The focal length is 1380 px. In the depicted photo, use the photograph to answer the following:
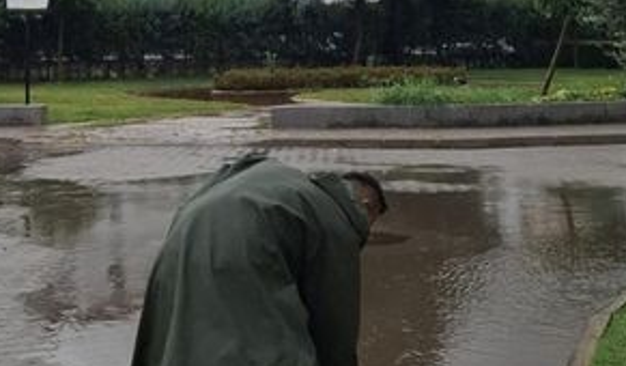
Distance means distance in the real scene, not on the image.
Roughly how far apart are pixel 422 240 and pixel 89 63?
973 inches

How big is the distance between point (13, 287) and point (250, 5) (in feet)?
91.2

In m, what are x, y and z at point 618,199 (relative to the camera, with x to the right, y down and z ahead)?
(2.89, 0.15, 13.24)

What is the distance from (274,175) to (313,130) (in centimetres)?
1613

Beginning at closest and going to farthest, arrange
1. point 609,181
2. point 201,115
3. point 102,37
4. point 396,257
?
1. point 396,257
2. point 609,181
3. point 201,115
4. point 102,37

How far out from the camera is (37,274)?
9.41 meters

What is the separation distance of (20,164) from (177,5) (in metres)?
19.4

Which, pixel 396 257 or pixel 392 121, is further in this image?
pixel 392 121

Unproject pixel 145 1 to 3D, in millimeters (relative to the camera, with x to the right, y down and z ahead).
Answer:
(-4284, -4644, 34944)

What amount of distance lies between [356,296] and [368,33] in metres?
33.1

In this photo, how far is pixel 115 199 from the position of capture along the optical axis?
43.4 ft

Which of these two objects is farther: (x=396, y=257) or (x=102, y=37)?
(x=102, y=37)

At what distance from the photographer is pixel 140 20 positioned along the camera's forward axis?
114ft

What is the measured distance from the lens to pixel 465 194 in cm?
1352

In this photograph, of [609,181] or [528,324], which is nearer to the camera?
[528,324]

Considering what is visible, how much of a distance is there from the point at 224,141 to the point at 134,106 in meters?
5.97

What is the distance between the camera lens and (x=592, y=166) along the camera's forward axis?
16.1 m

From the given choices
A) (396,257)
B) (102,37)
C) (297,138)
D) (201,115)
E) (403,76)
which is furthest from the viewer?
(102,37)

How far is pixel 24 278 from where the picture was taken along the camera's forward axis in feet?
30.3

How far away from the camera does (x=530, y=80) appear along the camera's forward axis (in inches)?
1273

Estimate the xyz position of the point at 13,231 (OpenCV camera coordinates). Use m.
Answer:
(-2.48, 0.40, 11.30)

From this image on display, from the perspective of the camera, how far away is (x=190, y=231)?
13.0 feet

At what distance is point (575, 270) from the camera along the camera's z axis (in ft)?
31.6
